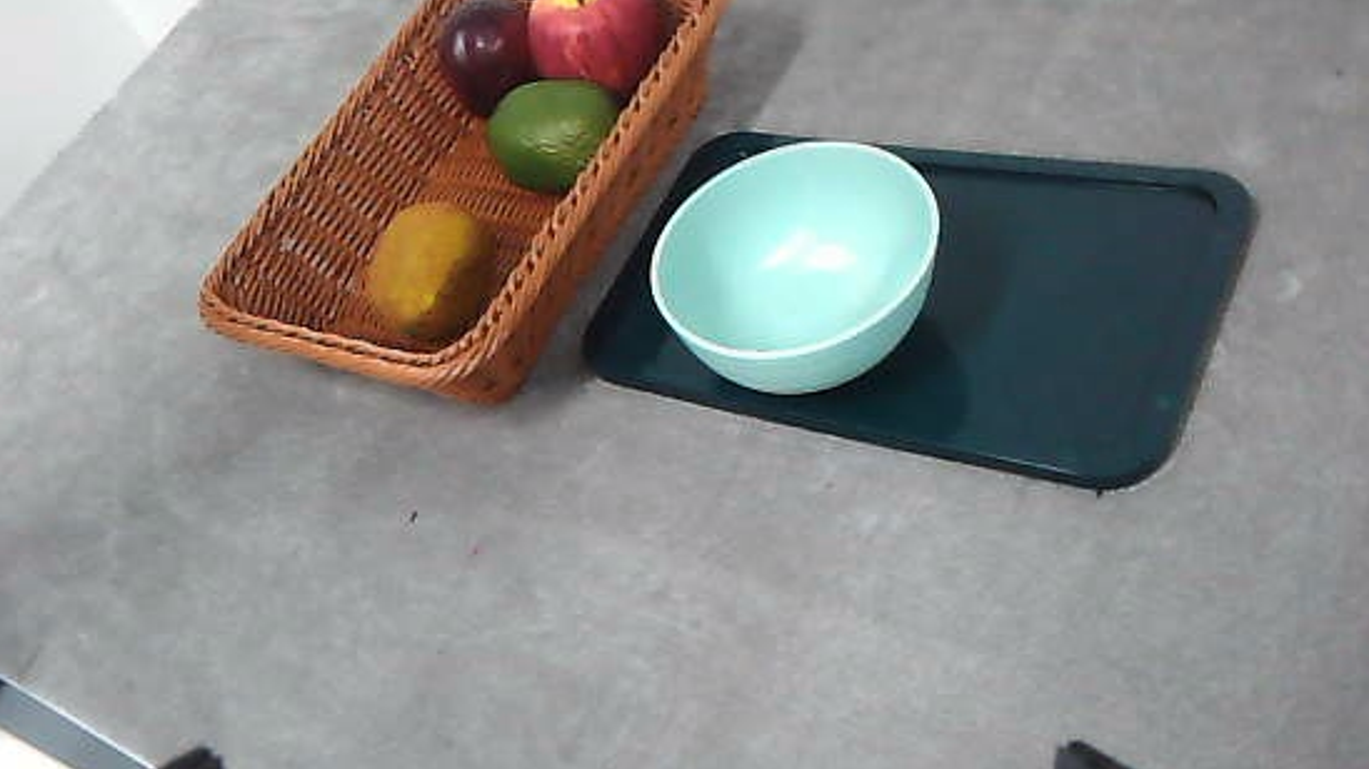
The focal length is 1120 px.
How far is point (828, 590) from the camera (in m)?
0.444
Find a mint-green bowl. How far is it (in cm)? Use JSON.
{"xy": [795, 265], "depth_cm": 52.1}
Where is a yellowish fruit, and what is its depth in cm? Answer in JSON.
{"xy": [430, 270], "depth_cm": 54.1}
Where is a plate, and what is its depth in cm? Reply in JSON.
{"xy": [1092, 293], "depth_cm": 47.3}
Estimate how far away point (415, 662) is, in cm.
48.8
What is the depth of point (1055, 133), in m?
0.532
